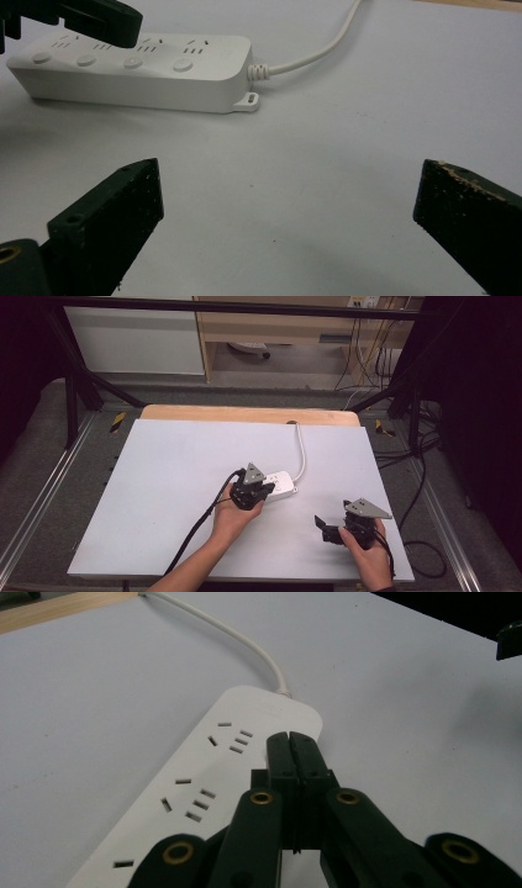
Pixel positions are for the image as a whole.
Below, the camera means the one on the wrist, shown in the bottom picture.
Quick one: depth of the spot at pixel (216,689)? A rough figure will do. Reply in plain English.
22 cm.
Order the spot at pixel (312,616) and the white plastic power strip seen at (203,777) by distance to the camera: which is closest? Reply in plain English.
I'd say the white plastic power strip seen at (203,777).
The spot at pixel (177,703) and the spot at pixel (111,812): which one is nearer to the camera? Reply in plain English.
It looks like the spot at pixel (111,812) is nearer.
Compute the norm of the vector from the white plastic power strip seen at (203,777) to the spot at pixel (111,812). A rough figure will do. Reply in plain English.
Around 6 cm.
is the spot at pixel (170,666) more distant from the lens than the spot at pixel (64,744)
Yes.
